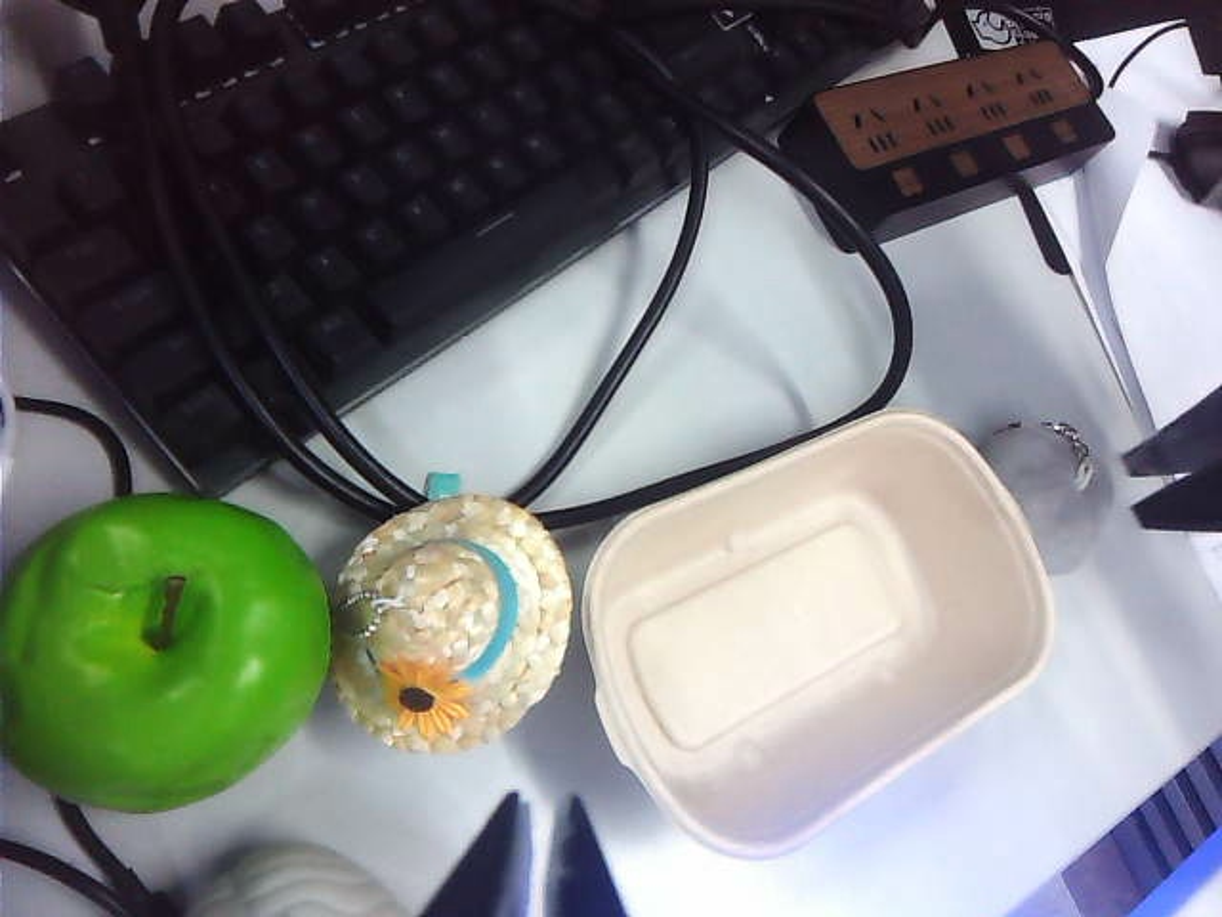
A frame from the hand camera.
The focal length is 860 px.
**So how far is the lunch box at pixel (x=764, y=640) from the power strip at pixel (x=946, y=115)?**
approx. 28.5 cm

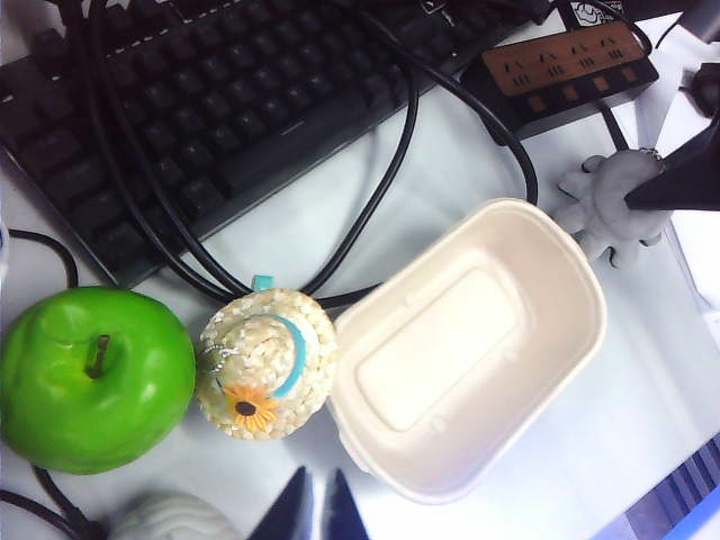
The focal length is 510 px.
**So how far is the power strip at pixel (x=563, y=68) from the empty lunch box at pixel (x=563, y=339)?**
approx. 23.5 cm

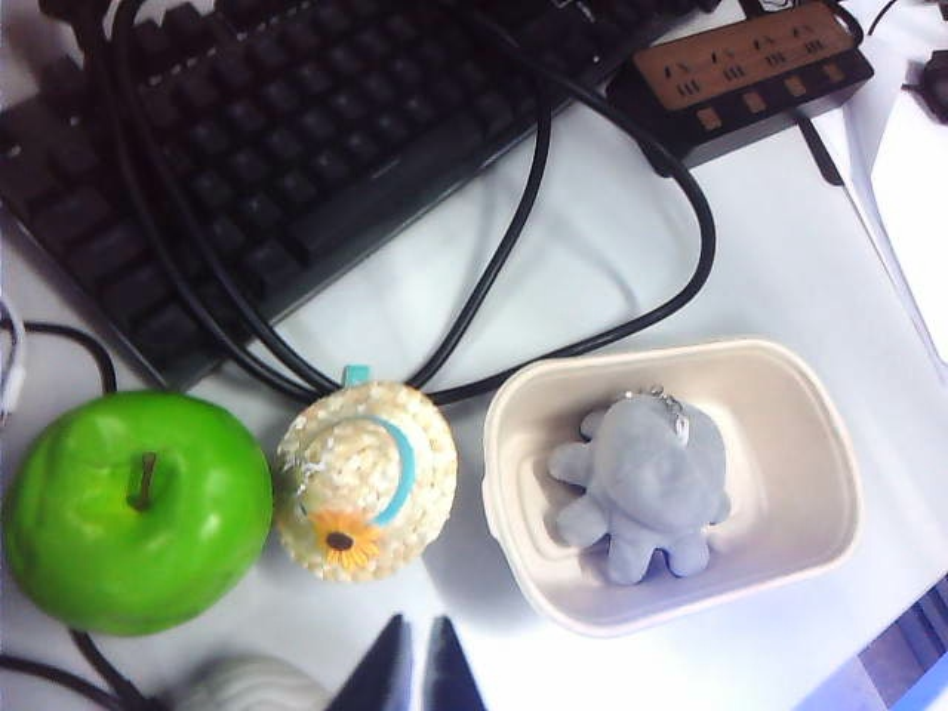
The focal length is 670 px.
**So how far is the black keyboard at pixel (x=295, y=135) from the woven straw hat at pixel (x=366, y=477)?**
approx. 16.3 cm

